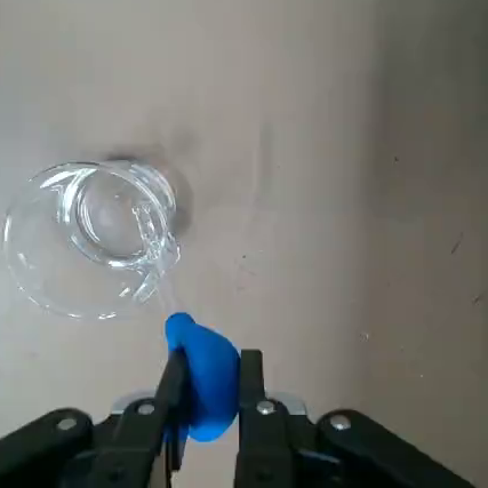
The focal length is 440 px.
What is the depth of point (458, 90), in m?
0.379
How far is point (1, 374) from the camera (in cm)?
37.8
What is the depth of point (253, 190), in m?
0.374
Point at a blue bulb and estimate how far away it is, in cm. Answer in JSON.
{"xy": [205, 380], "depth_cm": 13.7}
